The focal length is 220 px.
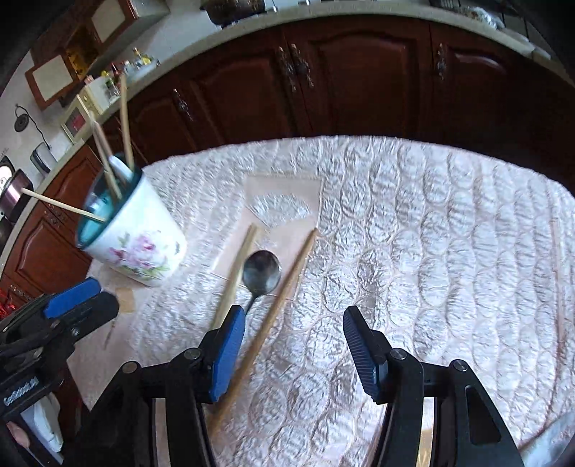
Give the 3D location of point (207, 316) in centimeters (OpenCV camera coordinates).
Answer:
(-8.0, 6.0, 20.1)

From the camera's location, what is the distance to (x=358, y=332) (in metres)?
0.093

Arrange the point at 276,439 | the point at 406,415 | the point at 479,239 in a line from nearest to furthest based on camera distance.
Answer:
the point at 406,415 < the point at 276,439 < the point at 479,239

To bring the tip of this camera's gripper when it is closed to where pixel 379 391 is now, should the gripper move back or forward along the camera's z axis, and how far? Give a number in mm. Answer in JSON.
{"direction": "back", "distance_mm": 66}

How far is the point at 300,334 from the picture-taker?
6.72 inches

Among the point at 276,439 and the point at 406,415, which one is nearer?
the point at 406,415

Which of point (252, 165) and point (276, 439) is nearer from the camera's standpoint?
point (276, 439)

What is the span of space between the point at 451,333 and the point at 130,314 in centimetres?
35.1

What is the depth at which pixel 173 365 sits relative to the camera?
0.067 m

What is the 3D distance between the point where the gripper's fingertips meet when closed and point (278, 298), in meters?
0.064

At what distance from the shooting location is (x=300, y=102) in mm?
554

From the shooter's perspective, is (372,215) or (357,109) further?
(357,109)

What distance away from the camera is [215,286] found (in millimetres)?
219

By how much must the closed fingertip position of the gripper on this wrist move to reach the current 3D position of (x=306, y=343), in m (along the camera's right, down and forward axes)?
(0.012, 0.033, 0.036)

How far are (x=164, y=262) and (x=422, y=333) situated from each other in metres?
0.270

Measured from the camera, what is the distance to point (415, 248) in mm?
178

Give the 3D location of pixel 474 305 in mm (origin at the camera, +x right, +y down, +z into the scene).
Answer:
(157, 43, 136)

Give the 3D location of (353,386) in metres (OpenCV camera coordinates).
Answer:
(0.046, 0.095, 0.137)

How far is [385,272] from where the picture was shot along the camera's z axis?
0.583 feet

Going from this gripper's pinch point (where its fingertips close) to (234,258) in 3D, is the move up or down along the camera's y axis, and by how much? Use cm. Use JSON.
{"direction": "up", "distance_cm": 3.4}

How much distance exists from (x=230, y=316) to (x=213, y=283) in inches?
4.92

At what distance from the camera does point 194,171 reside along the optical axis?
0.953 feet

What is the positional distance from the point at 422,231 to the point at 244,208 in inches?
7.75

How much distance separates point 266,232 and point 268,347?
11.9cm

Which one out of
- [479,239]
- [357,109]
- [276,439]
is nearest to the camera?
[276,439]

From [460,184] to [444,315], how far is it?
0.127 metres

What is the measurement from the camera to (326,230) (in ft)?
0.708
